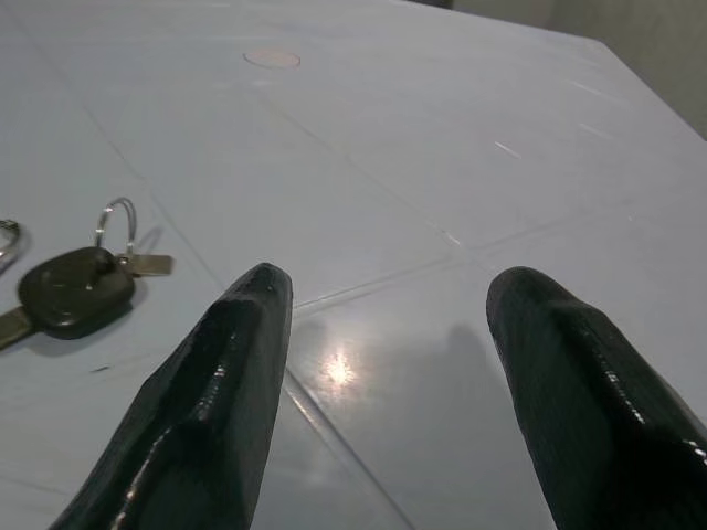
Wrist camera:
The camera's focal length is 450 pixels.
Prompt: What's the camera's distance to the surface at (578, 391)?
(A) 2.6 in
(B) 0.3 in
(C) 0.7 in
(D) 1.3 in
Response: A

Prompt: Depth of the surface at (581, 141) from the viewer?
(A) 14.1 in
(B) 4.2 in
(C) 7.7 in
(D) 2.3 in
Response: A

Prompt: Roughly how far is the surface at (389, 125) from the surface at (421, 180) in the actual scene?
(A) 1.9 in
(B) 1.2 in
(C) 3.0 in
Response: C

